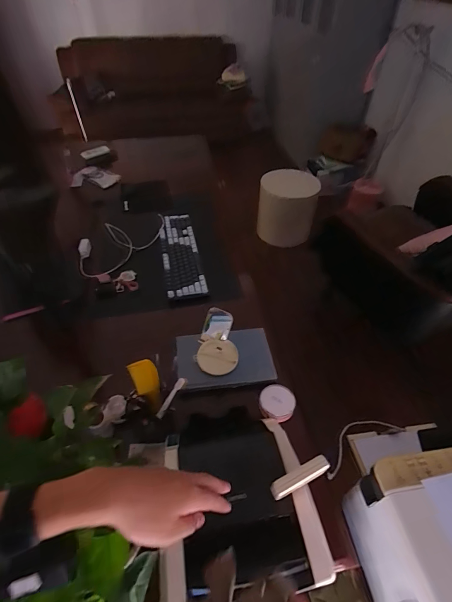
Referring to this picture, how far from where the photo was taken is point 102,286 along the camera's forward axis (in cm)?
98.9

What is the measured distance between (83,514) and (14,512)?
0.06m

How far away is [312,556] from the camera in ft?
1.45

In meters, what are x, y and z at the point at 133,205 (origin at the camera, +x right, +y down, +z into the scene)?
(-0.374, -0.386, 1.298)

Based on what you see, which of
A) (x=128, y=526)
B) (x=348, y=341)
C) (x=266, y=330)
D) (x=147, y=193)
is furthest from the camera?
(x=266, y=330)

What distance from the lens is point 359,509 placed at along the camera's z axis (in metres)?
0.58

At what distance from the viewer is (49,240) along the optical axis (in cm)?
138.3

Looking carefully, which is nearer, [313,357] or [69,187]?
[69,187]

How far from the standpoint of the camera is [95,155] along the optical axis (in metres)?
1.49

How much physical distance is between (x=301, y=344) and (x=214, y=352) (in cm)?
88.4

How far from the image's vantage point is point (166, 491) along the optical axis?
1.103ft

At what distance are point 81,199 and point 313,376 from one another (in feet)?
4.37

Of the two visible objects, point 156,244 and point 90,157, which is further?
point 90,157

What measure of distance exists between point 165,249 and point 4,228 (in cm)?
75.8

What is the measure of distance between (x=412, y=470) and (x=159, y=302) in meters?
0.72

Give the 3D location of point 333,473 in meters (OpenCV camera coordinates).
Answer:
(0.248, 0.398, 0.743)

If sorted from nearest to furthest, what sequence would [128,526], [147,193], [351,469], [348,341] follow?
[128,526]
[351,469]
[147,193]
[348,341]

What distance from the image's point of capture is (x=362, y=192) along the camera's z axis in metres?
2.43

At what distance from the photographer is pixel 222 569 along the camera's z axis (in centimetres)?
38.2

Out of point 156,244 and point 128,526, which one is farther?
point 156,244

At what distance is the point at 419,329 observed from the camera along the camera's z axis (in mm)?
1266

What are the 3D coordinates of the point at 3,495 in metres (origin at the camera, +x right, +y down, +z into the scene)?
(-0.206, 0.180, 0.298)

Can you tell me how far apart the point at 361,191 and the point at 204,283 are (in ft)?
6.50
